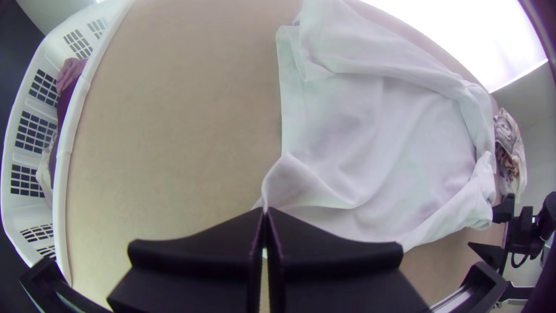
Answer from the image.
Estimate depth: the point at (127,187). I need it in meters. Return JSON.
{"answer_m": 0.179}

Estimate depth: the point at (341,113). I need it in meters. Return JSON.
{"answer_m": 0.218}

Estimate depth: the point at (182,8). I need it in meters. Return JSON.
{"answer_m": 0.225}

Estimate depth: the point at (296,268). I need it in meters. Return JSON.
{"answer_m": 0.038}

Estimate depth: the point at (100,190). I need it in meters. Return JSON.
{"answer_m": 0.174}

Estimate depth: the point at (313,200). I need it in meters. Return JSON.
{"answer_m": 0.192}

